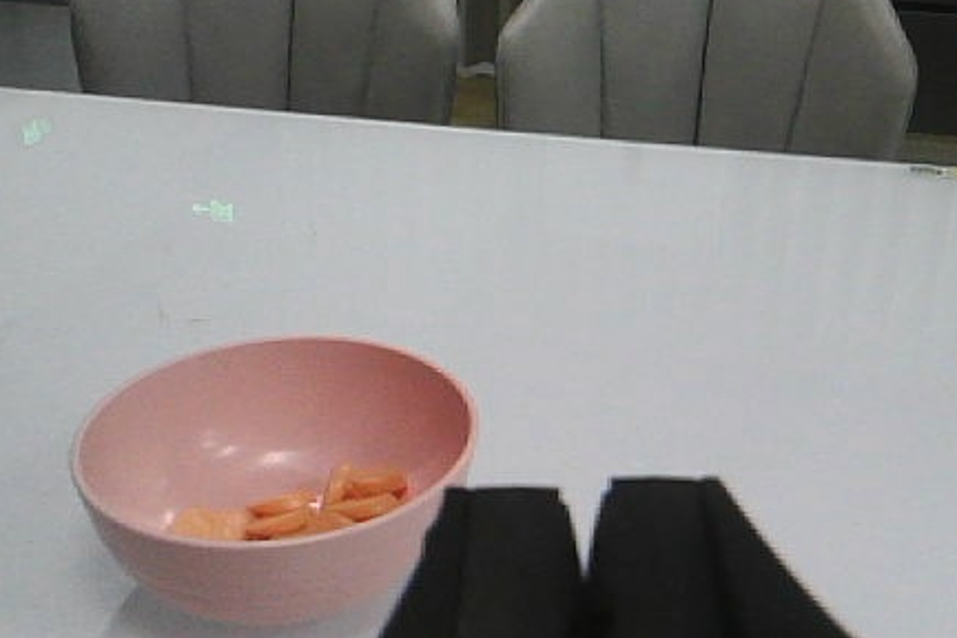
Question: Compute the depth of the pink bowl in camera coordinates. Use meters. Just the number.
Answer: 0.425

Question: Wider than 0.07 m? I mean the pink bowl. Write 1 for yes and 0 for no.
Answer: 1

